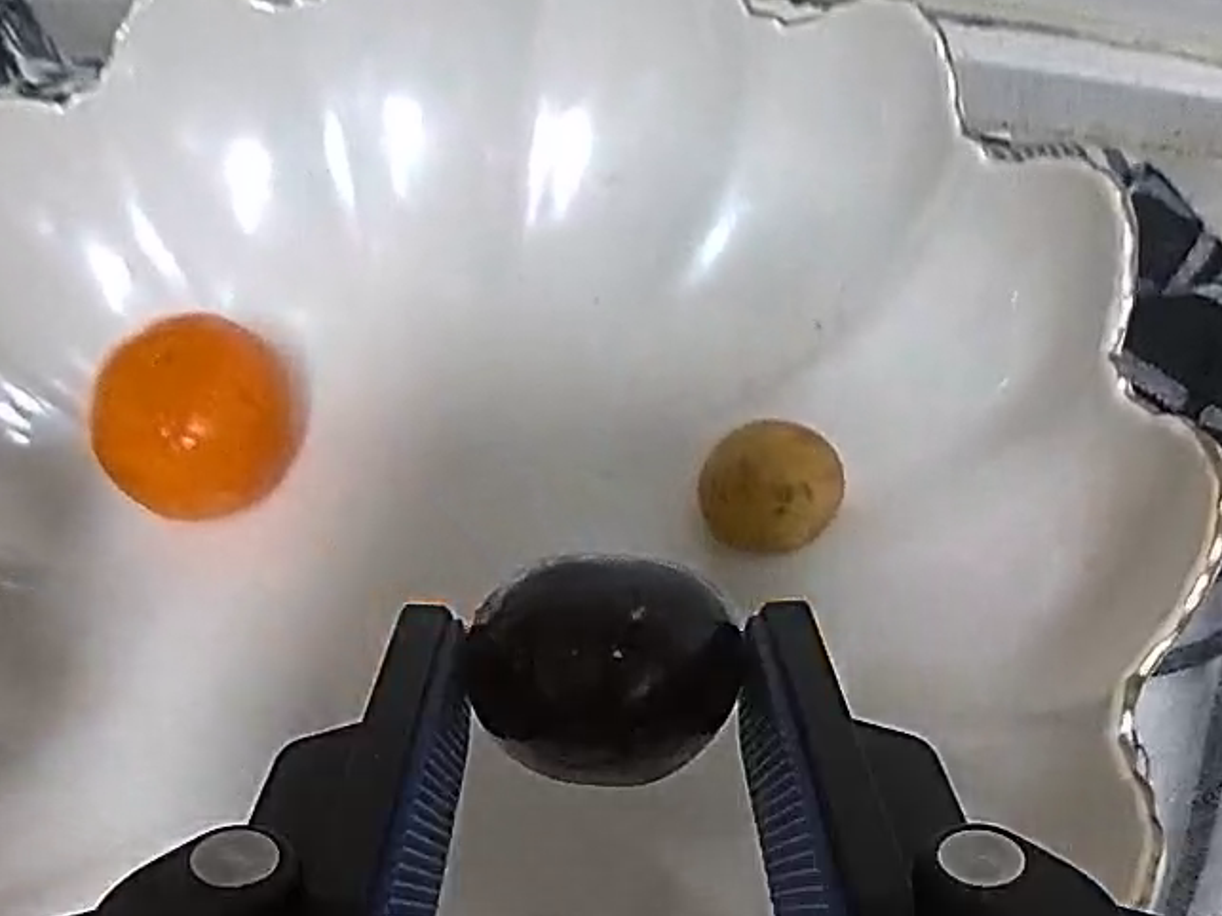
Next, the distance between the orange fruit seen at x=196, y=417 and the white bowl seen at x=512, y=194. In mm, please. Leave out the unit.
93
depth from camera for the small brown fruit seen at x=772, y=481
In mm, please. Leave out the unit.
212
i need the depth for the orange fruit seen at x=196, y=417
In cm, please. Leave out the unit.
22.5
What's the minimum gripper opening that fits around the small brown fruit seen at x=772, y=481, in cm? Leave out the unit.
2.8
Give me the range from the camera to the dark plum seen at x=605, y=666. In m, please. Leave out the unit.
0.104
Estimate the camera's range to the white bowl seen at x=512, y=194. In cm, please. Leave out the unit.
27.6
